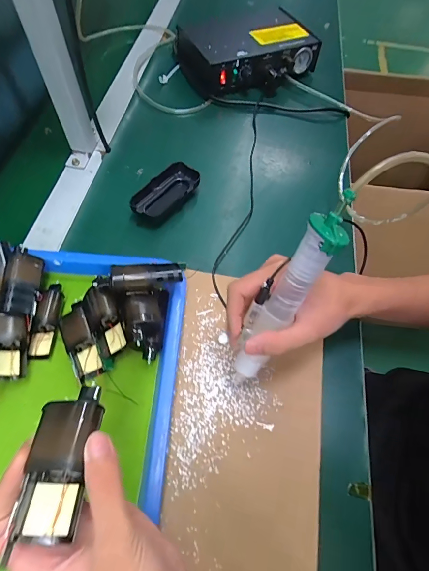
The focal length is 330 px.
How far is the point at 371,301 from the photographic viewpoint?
31.8 cm

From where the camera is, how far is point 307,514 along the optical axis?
0.302 metres

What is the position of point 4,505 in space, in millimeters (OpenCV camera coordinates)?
(-124, 130, 194)

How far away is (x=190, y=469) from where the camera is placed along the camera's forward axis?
31.8 centimetres

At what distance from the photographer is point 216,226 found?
0.480 m

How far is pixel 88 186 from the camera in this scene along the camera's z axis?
1.676 ft

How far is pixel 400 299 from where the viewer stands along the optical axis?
0.332m

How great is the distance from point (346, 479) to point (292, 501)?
0.060m

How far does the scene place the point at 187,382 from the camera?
360 mm

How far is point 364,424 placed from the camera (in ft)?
1.170

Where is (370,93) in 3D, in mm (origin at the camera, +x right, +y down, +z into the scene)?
(437, -538, 936)

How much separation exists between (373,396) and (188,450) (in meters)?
0.253

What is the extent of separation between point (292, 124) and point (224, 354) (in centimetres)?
47.7

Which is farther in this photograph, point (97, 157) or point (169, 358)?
point (97, 157)

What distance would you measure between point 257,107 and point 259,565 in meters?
0.670

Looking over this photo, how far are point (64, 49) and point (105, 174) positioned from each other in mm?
159

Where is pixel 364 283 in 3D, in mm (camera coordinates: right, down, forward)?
(145, -1, 322)

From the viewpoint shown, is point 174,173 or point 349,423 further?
point 174,173

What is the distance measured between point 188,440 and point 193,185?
1.131 feet

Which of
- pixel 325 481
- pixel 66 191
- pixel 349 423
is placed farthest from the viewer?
pixel 66 191

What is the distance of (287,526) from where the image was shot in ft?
0.980

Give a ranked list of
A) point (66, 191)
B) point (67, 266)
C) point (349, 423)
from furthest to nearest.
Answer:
point (66, 191) → point (67, 266) → point (349, 423)

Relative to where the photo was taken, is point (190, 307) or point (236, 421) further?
point (190, 307)
